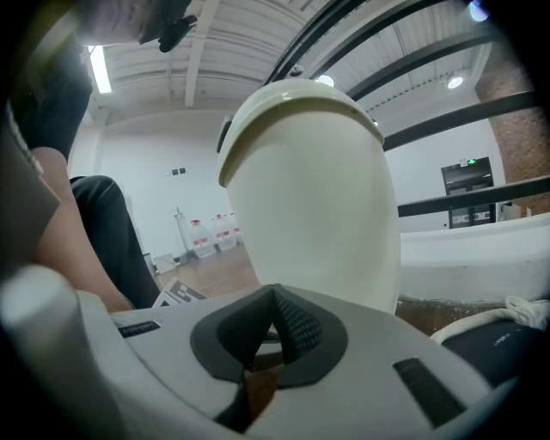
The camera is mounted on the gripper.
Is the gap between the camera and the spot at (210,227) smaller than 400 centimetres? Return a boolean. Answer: True
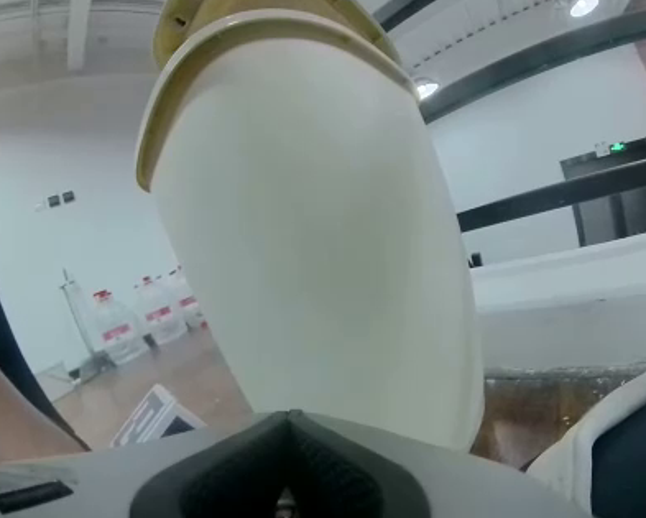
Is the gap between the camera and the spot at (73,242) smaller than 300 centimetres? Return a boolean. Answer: True
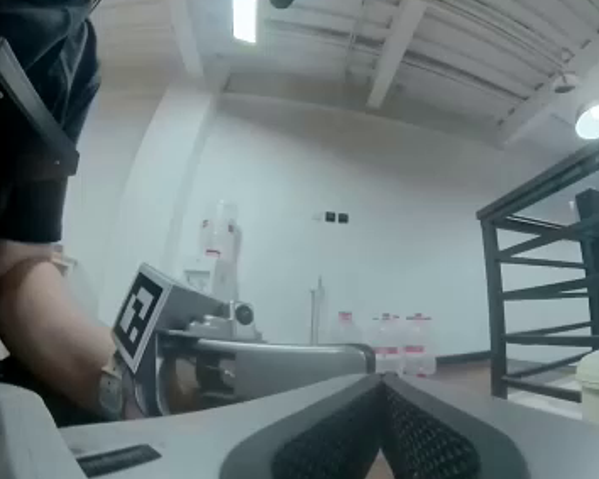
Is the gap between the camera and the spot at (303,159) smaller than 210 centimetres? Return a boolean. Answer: False
